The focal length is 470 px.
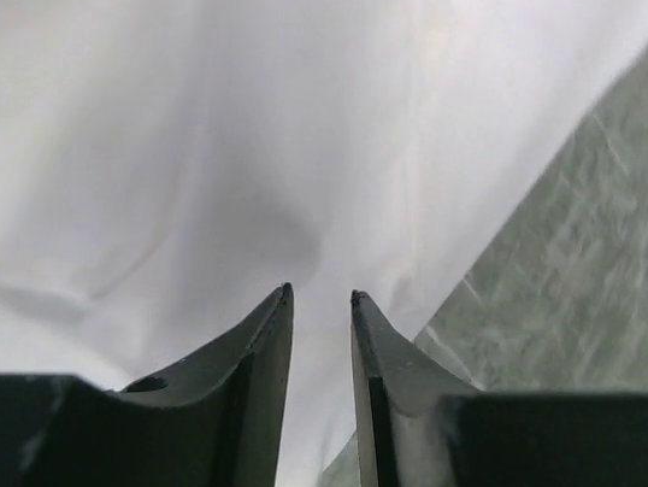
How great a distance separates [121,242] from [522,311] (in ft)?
0.668

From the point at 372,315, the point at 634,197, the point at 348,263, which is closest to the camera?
the point at 372,315

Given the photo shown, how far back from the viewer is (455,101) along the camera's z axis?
206 millimetres

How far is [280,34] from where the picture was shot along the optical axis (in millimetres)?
179

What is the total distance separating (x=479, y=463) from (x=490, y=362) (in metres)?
0.249

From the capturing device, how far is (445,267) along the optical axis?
0.232 m

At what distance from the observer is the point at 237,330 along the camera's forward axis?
0.106m

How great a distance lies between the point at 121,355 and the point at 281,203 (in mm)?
93

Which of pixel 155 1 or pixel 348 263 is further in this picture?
pixel 348 263

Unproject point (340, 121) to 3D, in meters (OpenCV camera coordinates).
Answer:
(0.007, -0.051, 0.196)

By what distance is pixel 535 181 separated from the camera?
0.231 m

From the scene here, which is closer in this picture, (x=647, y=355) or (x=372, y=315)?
(x=372, y=315)

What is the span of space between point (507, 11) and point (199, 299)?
18.2 centimetres

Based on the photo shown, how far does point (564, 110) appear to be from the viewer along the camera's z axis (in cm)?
22.2

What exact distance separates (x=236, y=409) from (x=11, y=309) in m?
0.153

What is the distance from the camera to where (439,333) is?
24.3cm

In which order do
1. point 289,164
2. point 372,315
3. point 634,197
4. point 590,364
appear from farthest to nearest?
point 590,364
point 634,197
point 289,164
point 372,315

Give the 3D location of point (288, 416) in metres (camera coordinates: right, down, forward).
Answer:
(-0.017, 0.085, 0.232)

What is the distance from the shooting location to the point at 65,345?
0.194 m

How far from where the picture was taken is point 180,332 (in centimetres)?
20.5

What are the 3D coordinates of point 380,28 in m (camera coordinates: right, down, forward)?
(0.023, -0.087, 0.188)

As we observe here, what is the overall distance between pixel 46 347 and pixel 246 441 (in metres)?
0.147

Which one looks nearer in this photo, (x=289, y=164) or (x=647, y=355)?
(x=289, y=164)
